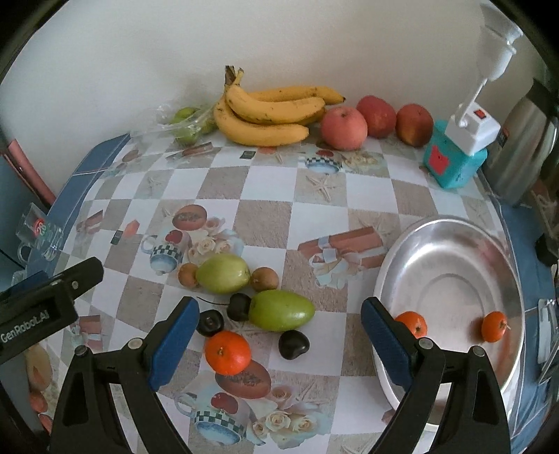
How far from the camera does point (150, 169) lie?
12.87 inches

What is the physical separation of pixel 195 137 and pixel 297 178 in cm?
21.4

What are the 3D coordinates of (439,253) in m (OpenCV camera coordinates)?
(0.191, 0.015, 0.201)

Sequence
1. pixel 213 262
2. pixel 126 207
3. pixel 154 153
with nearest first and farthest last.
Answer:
pixel 213 262 < pixel 126 207 < pixel 154 153

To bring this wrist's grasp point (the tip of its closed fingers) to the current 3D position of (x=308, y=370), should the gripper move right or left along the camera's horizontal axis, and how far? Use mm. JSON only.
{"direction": "right", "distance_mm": 26}

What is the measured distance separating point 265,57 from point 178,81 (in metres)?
0.206

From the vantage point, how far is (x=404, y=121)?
10.99 inches

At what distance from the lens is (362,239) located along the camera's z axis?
0.735 ft

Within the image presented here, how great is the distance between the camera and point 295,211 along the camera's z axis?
248mm

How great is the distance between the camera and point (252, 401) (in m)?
0.154

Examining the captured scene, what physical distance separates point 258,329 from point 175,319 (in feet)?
0.389

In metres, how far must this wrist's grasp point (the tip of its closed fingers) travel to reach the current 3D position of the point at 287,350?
0.065

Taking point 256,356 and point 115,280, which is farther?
point 115,280

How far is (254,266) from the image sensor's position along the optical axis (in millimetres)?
222

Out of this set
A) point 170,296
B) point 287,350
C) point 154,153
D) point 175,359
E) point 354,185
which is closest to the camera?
point 175,359

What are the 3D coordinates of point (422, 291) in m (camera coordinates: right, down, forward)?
(0.154, 0.055, 0.186)

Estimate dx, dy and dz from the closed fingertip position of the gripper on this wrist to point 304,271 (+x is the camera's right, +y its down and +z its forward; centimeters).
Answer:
(2.6, -0.5, 8.4)

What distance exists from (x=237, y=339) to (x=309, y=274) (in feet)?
0.310

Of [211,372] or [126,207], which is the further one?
[126,207]

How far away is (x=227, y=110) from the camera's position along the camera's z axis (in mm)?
306

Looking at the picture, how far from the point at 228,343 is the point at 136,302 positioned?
142 millimetres

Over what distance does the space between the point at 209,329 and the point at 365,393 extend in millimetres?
155

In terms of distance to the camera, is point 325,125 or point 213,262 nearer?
point 213,262

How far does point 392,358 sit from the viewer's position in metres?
0.071

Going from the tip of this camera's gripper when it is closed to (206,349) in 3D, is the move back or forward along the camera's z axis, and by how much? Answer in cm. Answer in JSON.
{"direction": "forward", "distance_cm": 2.8}

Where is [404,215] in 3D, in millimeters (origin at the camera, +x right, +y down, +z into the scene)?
(156, -31, 233)

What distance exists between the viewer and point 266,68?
31.3 centimetres
